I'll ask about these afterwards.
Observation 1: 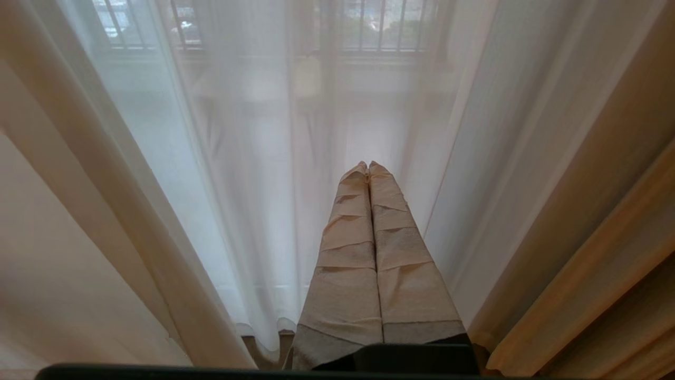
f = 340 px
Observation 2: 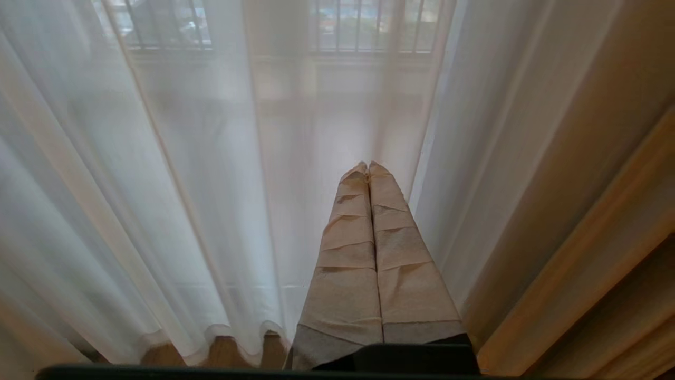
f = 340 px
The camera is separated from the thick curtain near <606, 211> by 60.2 cm.
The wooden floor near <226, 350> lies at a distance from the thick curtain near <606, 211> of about 110.3 cm.
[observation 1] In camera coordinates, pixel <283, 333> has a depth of 114.1 cm.
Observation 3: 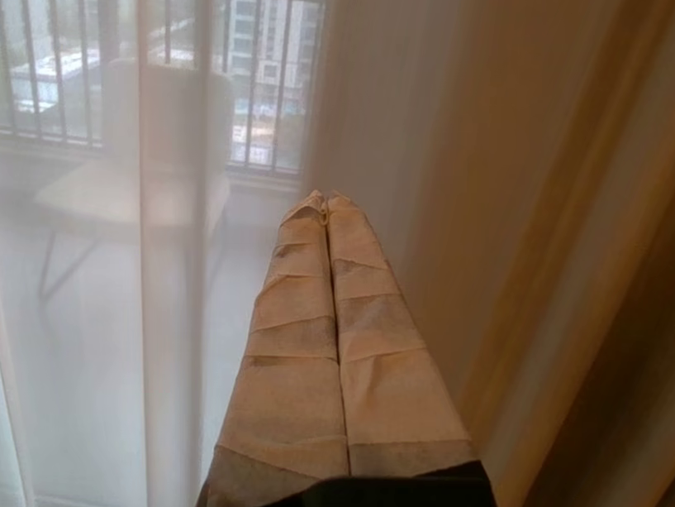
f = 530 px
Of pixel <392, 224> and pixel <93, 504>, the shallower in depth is pixel <392, 224>.
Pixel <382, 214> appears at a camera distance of 60.4 cm.
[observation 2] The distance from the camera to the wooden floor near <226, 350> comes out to 111.0 cm.
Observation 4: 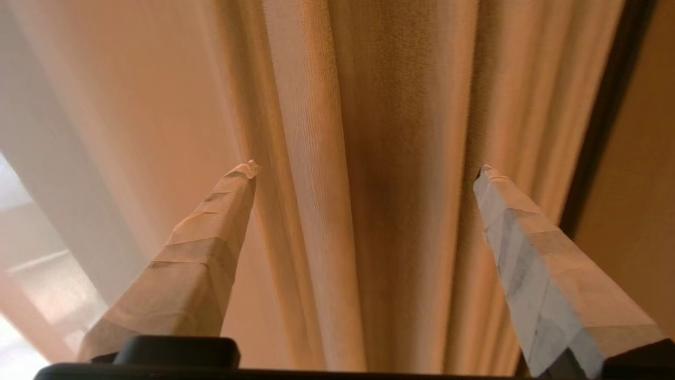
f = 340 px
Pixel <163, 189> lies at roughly 40.7 cm from the camera.
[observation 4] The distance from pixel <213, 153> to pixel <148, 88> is 9.1 cm.
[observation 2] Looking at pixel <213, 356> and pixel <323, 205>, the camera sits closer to pixel <323, 205>.
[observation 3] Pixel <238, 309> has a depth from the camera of 67.0 cm.
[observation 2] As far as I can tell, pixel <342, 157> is 62.8 cm from the camera.
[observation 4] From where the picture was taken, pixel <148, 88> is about 34.7 cm away.
